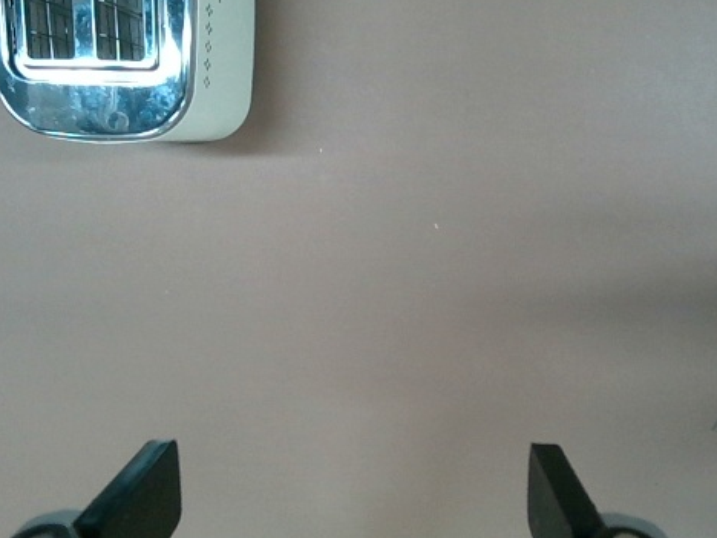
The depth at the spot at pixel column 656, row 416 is six hundred twenty-eight millimetres.
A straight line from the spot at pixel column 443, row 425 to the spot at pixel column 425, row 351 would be eighty-eight millimetres long.
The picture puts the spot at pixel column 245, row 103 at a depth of five hundred sixty-six millimetres.
